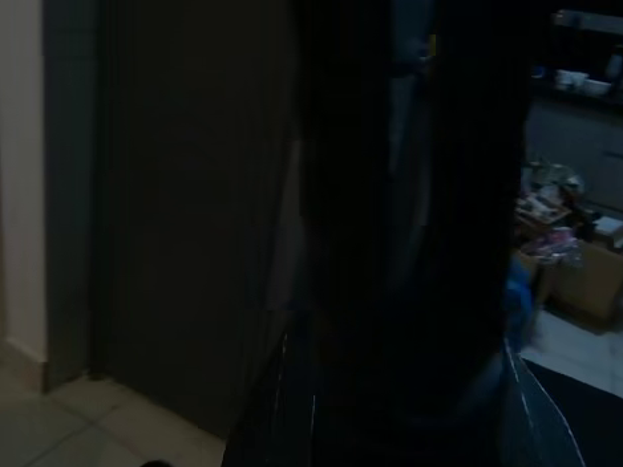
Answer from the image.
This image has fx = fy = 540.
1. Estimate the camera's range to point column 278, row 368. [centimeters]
8.2 centimeters.
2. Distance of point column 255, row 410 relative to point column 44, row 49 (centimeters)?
It's about 110.7 centimeters.
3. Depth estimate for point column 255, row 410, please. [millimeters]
Its depth is about 80 millimeters.
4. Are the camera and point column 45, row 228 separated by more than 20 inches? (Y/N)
Y
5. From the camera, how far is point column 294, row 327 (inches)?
3.4 inches.
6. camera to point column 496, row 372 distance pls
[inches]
The camera is 2.9 inches from point column 496, row 372.
